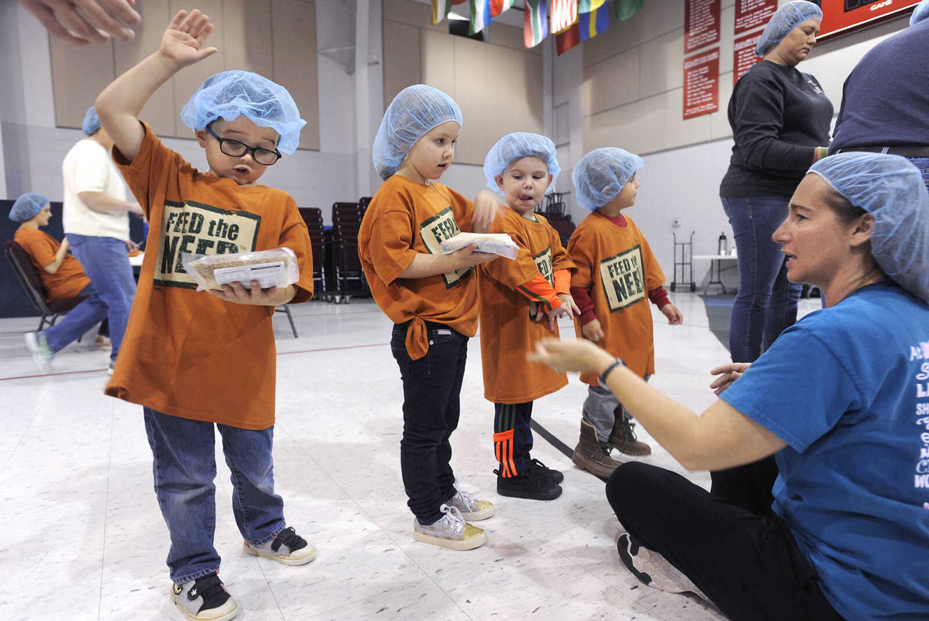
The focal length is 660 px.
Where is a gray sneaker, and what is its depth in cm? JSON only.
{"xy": [450, 531], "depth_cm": 132.3}
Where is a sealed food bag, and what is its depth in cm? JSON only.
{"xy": [243, 269], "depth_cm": 104.2}
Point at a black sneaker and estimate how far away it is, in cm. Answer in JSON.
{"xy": [654, 568], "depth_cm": 115.6}
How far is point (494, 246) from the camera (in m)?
1.27
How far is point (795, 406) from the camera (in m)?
0.81
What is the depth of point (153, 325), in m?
1.13
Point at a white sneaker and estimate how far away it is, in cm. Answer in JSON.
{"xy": [283, 549], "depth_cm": 128.1}
